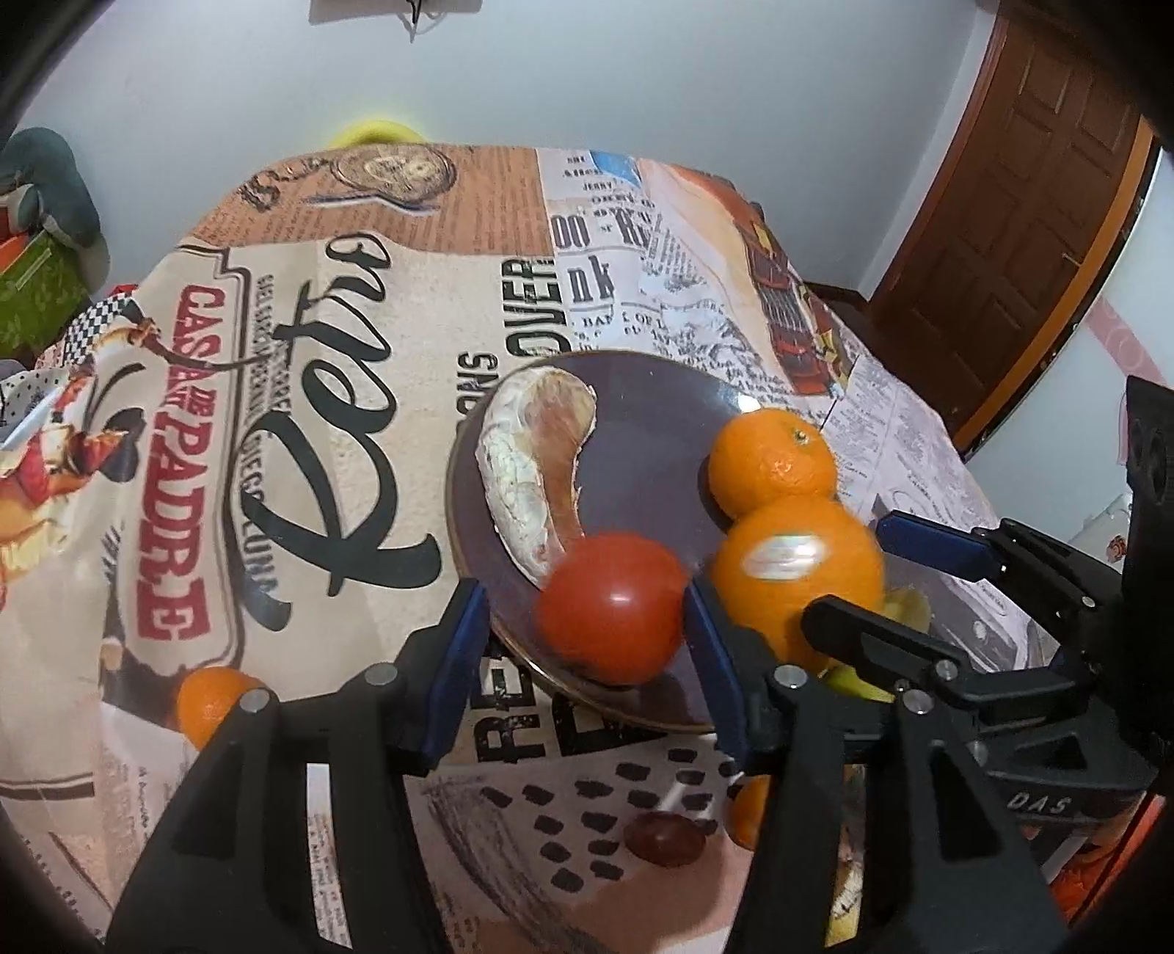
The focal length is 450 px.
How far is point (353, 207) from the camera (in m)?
0.288
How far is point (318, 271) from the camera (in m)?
0.249
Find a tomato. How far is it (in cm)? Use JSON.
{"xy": [613, 606], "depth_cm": 11.3}
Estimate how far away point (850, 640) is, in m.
0.106
